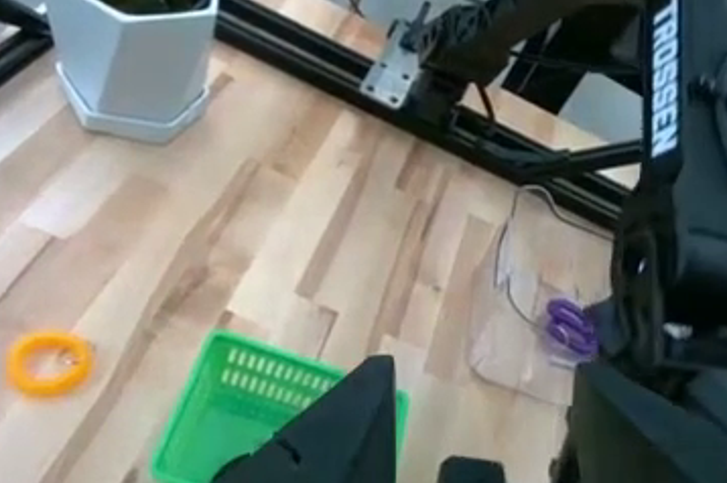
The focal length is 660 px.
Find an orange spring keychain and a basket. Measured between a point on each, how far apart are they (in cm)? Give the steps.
Orange spring keychain: at (37, 341), depth ≈ 49.8 cm
Basket: at (254, 382), depth ≈ 51.0 cm
Gap across the image ≈ 16.7 cm
Depth gap = 51.0 - 49.8 = 1.2 cm
Total distance = √(gap across the image² + depth gap²) = √(16.7² + 1.2²) = 16.7 cm
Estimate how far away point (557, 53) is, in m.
1.037
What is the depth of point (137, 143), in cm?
64.4
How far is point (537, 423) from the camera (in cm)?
59.7
